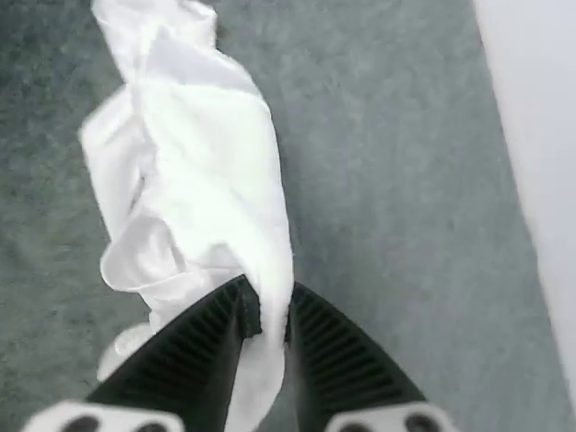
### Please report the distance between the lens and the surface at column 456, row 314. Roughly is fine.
around 394 mm

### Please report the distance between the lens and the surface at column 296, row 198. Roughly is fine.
around 325 mm

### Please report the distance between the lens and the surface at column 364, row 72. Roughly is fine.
around 341 mm

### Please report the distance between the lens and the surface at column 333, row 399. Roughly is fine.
around 84 mm

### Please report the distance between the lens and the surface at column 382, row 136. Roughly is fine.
around 352 mm

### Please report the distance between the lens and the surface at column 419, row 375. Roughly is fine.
around 381 mm

